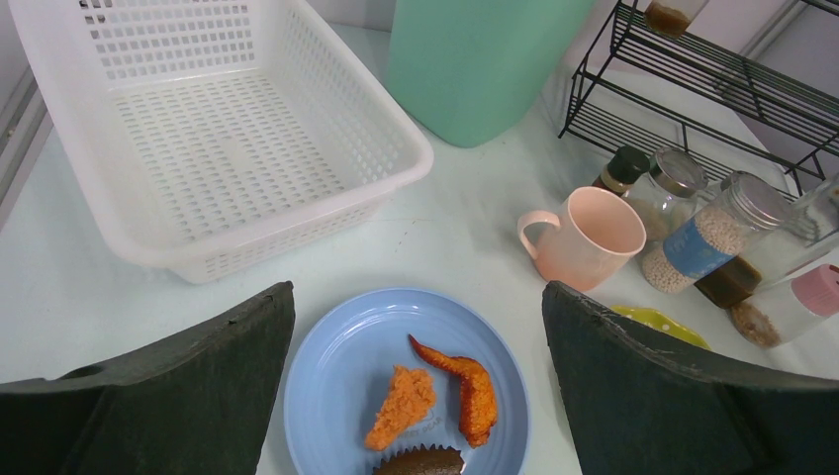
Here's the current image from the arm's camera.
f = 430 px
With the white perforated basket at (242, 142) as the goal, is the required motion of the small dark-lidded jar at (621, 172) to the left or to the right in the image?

left

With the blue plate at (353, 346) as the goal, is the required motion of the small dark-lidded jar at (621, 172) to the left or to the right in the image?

left

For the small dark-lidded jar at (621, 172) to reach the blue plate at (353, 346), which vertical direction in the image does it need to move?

down

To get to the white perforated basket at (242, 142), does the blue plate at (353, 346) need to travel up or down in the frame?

up

